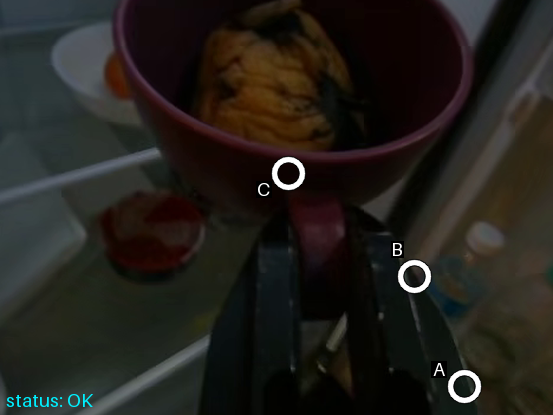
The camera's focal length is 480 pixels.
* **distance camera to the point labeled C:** 10.0 cm
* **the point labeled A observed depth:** 6.7 cm
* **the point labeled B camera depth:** 8.0 cm
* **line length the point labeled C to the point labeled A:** 5.2 cm
